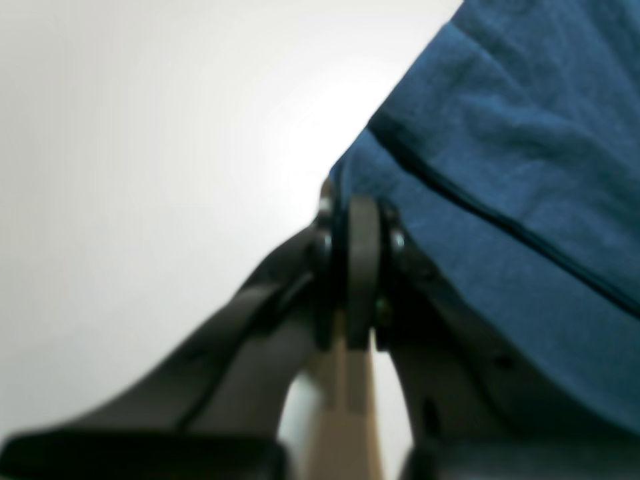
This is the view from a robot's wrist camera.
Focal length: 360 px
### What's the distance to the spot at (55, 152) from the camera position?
5.1 inches

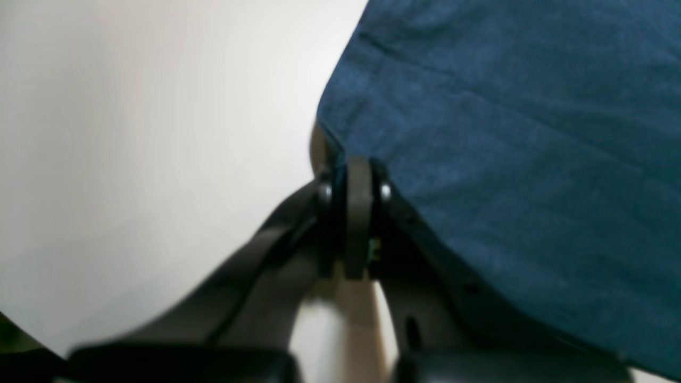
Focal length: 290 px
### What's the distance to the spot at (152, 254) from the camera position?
4.3 inches

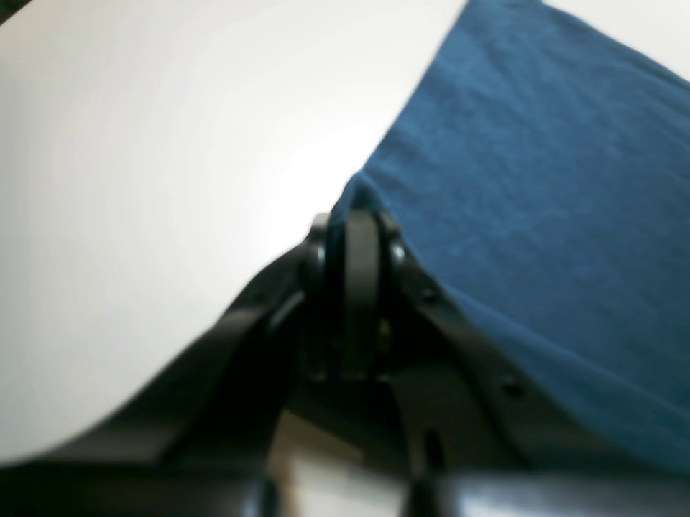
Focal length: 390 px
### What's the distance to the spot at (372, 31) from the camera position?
11.4 inches

